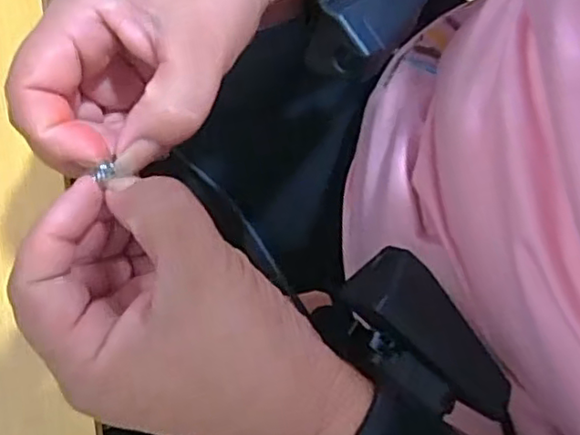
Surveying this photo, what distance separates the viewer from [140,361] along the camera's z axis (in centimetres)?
19.7

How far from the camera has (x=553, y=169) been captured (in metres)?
0.233

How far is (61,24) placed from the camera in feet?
0.683

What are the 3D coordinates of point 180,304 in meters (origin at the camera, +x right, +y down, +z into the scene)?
(-0.035, 0.026, 0.195)

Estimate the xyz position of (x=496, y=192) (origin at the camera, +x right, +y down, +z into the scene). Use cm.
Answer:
(8.4, -1.1, 26.3)

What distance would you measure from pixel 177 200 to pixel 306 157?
0.745 feet

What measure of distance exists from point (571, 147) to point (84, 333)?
17.8cm

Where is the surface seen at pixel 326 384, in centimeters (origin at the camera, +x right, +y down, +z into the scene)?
(1.1, 5.2, 21.0)

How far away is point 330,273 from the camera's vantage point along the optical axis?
0.414 meters

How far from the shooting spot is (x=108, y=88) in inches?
9.64

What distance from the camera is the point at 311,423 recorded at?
0.206 metres

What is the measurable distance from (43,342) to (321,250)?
243 mm

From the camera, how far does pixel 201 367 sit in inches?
7.70

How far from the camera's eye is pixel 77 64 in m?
0.213

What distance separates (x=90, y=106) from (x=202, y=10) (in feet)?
0.223

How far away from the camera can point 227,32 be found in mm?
220
